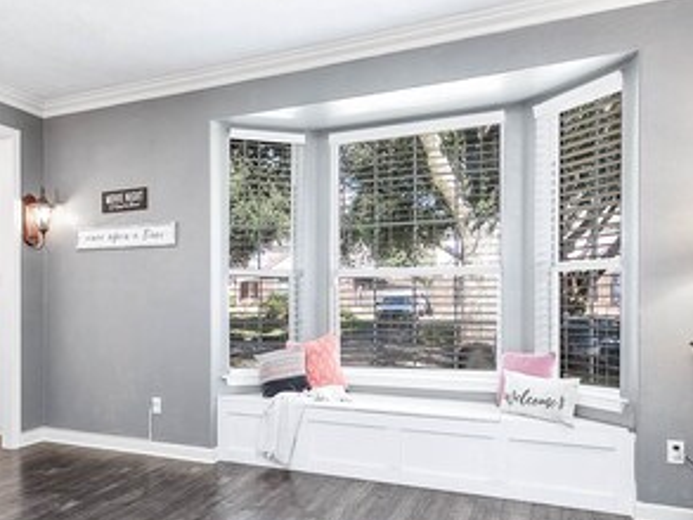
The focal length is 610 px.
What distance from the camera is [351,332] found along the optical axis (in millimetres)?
4837

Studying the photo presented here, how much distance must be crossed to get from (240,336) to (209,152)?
143cm

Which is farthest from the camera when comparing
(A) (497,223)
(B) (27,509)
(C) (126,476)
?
(A) (497,223)

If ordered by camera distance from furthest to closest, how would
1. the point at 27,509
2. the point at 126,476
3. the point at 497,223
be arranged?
the point at 497,223 > the point at 126,476 > the point at 27,509

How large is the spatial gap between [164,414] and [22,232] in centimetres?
191

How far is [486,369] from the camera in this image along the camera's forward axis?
4563 millimetres

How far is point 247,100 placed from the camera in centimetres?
448

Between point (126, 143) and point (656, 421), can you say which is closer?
point (656, 421)

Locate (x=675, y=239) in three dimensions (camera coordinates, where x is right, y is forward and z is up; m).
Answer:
(1.66, 3.57, 0.09)

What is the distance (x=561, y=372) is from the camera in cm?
426

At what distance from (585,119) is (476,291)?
4.25ft

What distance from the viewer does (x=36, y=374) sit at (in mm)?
4714

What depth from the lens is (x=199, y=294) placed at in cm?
446

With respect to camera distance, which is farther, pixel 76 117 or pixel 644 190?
pixel 76 117

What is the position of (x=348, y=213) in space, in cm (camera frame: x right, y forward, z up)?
(-3, 490, 35)

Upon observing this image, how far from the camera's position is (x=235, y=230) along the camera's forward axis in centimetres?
473

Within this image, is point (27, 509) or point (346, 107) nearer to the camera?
point (27, 509)

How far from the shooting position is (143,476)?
12.8 feet

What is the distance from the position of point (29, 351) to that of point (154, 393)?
3.88 ft

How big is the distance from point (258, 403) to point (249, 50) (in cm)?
246

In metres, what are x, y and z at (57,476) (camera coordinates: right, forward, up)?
(-1.96, 3.78, -1.47)

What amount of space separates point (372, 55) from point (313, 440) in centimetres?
262

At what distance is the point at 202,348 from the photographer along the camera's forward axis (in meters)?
4.42
